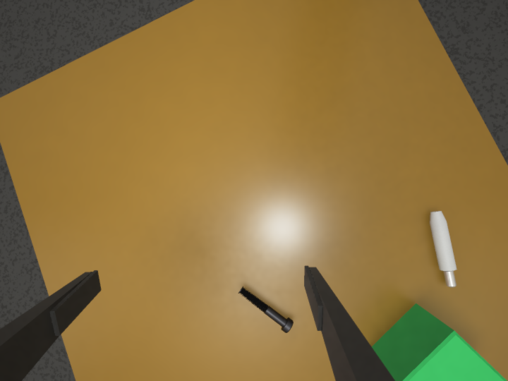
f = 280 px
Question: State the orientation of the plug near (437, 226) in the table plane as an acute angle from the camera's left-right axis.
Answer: 81°.

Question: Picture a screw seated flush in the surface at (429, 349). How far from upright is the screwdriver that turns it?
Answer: 89°.

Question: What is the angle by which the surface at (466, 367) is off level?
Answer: 0°.

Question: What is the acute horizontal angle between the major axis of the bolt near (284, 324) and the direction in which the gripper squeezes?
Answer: 36°.

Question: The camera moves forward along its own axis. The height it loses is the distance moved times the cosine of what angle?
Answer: 8°.

